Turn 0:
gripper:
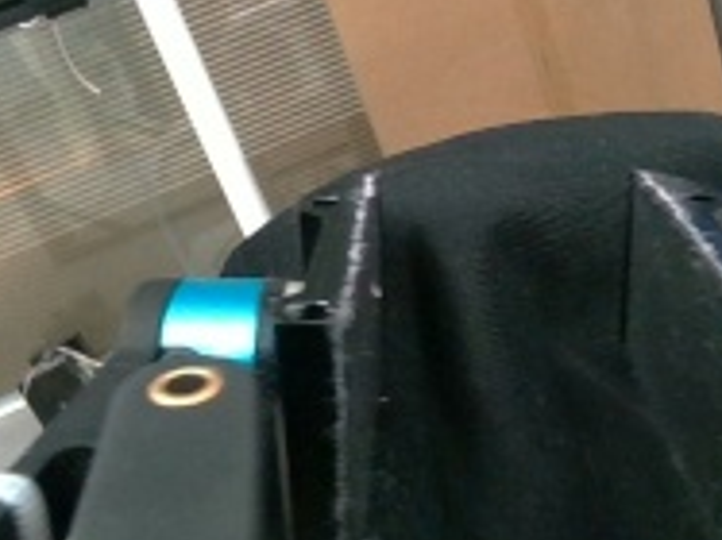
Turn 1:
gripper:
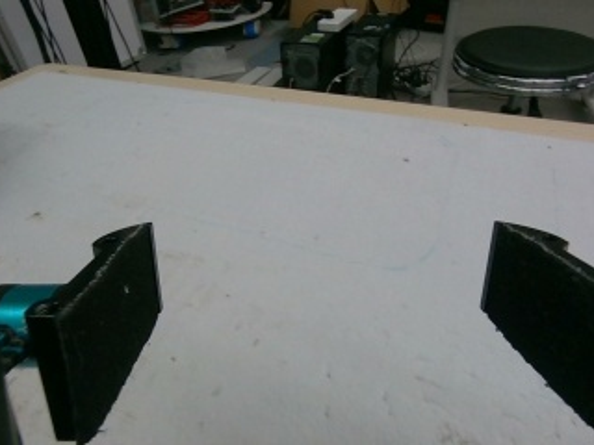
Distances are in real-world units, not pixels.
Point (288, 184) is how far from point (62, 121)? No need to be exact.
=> 1 ft
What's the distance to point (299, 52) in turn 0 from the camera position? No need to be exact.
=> 8 ft
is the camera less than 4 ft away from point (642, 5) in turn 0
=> No
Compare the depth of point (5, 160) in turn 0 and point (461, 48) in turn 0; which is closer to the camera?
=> Point (461, 48) in turn 0
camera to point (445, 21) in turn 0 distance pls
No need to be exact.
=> 5 ft
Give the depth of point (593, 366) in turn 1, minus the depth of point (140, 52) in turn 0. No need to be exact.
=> -8 ft
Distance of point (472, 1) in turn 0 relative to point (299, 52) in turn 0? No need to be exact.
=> 3 ft
